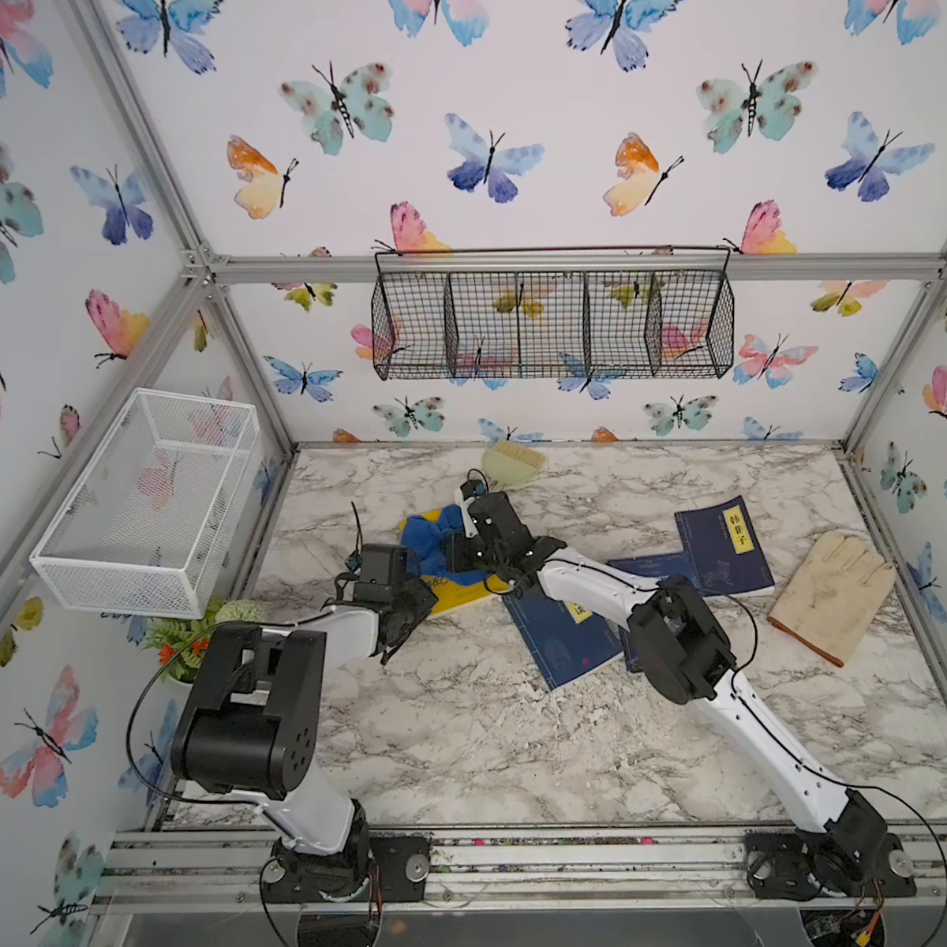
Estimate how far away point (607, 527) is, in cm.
110.2
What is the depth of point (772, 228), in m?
0.930
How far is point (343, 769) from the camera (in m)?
0.837
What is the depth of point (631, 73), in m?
0.772
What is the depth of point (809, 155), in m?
0.852
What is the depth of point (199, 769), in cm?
46.0
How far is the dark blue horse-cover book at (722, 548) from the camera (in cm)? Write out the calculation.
Edge pixels: (688, 560), (756, 537)
Real size ≈ 12.6 cm
Size in the image = √((756 - 688)² + (560 - 537)²) = 72 px
Focal length ≈ 590 px
Distance from the camera = focal length × real size / size in the image = 590 × 12.6 / 72 = 103.2 cm
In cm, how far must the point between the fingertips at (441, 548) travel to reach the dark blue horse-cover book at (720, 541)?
49.7
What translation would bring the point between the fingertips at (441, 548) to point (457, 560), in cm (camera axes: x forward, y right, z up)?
-9.7, 4.1, -1.1
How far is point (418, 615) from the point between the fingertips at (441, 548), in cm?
18.5
